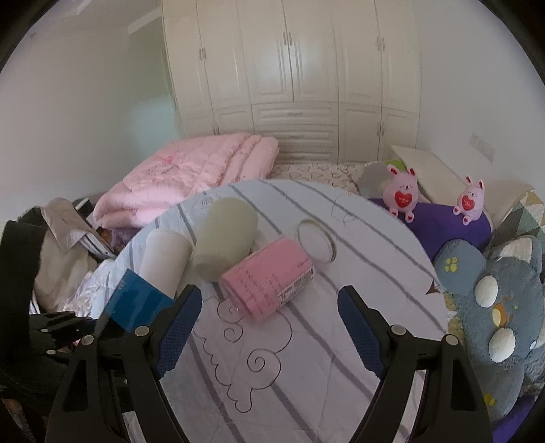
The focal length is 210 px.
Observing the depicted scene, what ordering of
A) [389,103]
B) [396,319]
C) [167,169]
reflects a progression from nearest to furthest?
[396,319], [167,169], [389,103]

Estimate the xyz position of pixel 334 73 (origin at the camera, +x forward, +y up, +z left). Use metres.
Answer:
(1.318, 1.337, -0.551)

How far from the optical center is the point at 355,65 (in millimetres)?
1217

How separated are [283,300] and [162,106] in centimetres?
343.9

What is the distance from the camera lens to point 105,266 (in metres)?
0.64

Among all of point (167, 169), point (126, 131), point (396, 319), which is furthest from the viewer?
point (126, 131)

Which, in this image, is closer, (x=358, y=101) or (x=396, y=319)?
(x=396, y=319)

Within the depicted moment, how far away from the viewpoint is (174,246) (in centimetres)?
26.4

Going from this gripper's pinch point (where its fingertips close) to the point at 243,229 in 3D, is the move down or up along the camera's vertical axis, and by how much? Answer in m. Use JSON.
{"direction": "up", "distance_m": 0.042}

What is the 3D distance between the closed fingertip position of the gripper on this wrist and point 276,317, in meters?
0.12

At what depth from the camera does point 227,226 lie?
0.27 m

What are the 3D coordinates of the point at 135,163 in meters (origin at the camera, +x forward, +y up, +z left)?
(2.287, 0.943, 1.772)

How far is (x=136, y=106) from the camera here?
6.615ft

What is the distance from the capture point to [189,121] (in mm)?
1852

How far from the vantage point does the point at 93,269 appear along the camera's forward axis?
0.66 meters

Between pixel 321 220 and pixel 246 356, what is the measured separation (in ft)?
0.80

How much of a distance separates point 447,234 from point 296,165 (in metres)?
1.21

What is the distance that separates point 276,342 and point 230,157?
1.12m

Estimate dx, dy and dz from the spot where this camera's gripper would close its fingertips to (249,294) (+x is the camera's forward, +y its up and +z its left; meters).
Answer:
(0.064, -0.021, 0.019)

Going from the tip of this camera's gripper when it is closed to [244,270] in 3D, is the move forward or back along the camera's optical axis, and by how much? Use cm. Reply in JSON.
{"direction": "forward", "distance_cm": 7.9}

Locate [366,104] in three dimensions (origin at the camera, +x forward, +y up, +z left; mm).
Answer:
(1422, 1118, -849)

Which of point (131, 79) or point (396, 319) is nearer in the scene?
point (396, 319)

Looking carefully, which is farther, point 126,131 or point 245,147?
point 126,131

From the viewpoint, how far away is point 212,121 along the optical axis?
71.91 inches

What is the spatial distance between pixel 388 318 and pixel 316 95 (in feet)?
6.04

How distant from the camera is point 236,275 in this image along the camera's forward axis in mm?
204

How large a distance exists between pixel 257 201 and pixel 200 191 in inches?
22.08
